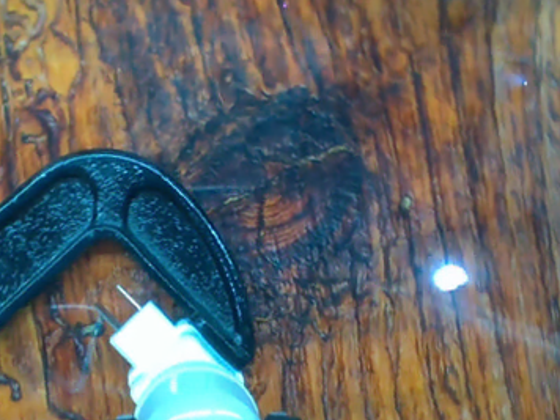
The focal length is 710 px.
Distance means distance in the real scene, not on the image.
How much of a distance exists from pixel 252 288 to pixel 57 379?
0.110m

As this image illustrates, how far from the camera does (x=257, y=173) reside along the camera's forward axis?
366 mm

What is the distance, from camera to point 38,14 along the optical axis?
1.145 ft

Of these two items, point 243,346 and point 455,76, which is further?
point 455,76

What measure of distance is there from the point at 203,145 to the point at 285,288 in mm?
85

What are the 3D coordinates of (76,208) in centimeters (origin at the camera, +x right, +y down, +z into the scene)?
(-10.0, -0.1, 34.2)

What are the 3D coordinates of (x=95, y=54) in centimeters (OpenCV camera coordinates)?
(-9.3, -7.8, 35.4)

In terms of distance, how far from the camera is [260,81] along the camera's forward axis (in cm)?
36.6

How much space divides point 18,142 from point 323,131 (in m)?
0.155

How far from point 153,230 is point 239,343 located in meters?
0.070

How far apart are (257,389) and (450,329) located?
106mm

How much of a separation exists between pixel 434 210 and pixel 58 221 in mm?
192

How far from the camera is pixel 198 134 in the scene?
0.362 metres

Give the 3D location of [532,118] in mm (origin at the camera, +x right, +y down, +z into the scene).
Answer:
(131, -47, 387)

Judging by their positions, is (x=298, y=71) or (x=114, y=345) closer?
(x=114, y=345)

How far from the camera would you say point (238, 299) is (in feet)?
1.137

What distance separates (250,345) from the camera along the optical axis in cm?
34.6

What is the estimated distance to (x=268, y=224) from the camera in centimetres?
36.7

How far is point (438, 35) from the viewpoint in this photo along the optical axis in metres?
0.377

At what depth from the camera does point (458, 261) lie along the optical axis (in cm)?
38.1
